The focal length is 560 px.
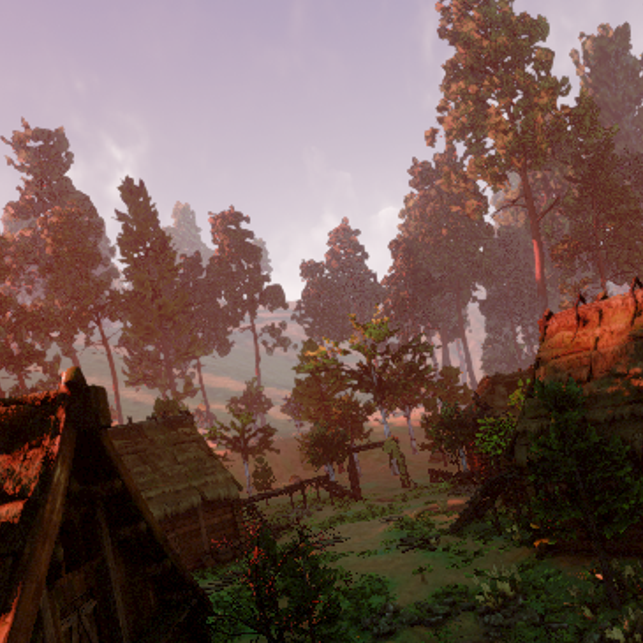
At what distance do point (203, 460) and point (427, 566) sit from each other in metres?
14.0

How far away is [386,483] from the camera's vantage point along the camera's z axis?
42.2m

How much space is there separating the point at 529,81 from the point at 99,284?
174 ft

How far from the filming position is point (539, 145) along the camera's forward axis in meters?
64.2

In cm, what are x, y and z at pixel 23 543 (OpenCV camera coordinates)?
(-321, 240, 575)

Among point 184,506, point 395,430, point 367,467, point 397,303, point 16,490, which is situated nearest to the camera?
point 16,490

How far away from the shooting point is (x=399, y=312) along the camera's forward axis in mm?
74212

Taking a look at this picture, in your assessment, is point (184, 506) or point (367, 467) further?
point (367, 467)

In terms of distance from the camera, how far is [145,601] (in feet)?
31.1

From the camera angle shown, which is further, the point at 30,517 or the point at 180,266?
the point at 180,266

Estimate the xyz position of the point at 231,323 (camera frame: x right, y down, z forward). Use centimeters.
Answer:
(-1155, 67, 7262)

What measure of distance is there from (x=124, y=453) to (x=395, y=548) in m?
14.5

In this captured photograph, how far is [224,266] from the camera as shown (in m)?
75.4

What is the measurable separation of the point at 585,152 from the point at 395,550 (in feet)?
202

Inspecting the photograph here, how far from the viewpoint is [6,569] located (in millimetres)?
5453

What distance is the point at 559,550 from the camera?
1785 cm

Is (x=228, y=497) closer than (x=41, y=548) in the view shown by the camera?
No

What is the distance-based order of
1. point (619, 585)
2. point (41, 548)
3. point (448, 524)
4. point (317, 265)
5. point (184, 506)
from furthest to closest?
point (317, 265) > point (184, 506) > point (448, 524) > point (619, 585) > point (41, 548)

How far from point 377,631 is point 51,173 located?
72303mm

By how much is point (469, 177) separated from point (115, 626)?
70.9m

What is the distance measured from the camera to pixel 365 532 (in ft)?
85.5

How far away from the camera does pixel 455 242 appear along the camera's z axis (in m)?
82.2

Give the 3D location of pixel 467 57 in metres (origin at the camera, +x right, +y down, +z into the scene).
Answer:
(17.58, -31.13, 73.71)
